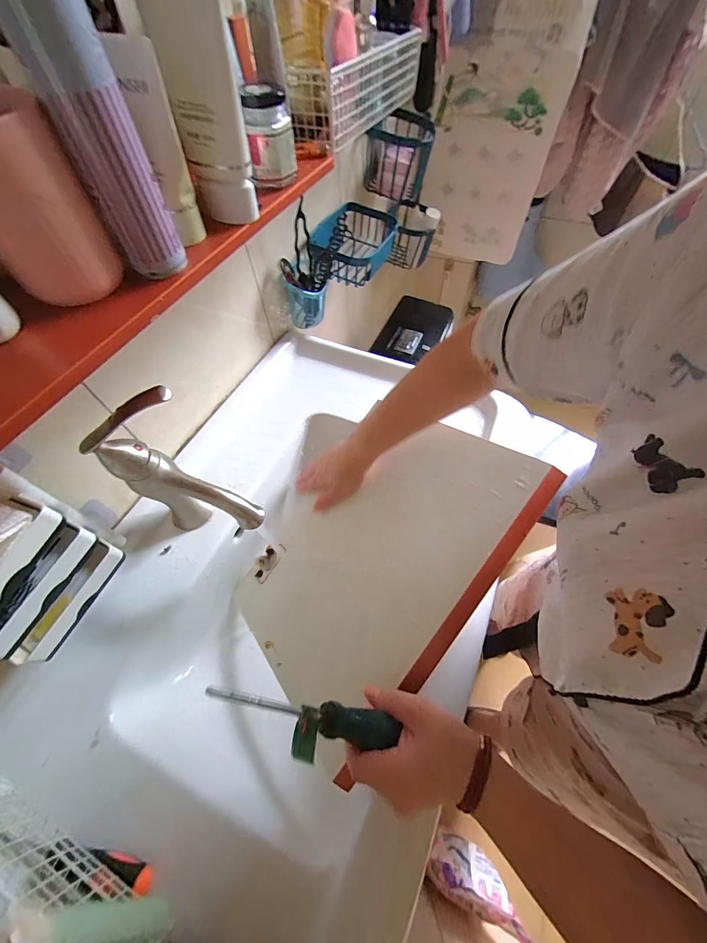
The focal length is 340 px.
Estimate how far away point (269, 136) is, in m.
0.33
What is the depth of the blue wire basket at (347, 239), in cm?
66.6
